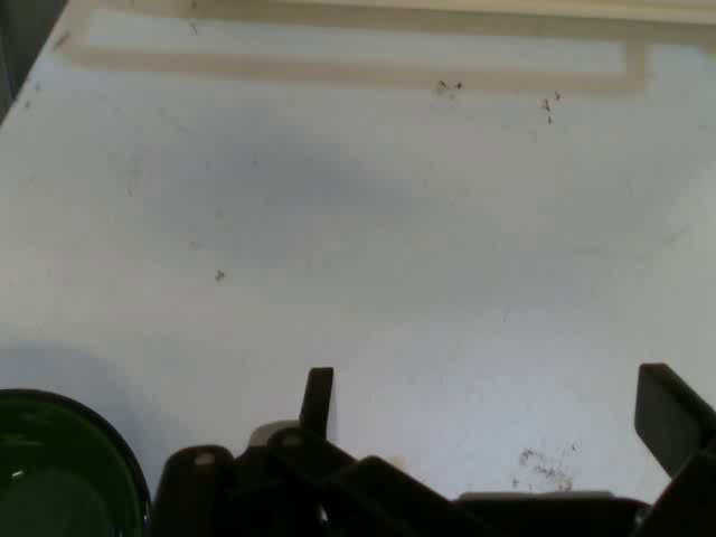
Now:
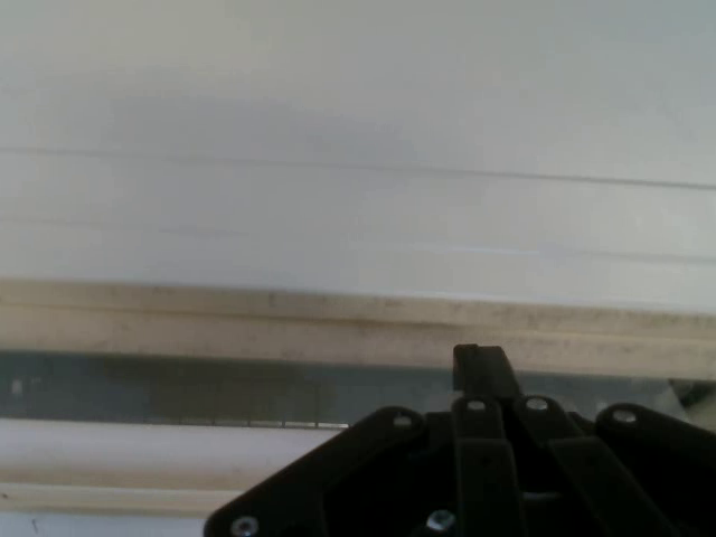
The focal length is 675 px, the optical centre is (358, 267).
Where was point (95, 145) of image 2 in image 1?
out of view
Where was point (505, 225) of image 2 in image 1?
out of view
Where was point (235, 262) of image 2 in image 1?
out of view
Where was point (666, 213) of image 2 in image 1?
out of view
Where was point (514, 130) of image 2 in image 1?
out of view
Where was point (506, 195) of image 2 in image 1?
out of view
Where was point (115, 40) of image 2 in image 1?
out of view
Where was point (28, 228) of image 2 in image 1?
out of view
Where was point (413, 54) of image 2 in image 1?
out of view
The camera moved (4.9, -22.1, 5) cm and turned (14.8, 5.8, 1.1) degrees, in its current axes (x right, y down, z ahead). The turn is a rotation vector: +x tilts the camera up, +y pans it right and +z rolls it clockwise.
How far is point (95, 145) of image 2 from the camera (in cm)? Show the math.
In image 1: out of view, so can't triangulate
Depth ~ 24.8 cm
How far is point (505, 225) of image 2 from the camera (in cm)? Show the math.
In image 1: out of view, so can't triangulate
Depth ~ 24.3 cm
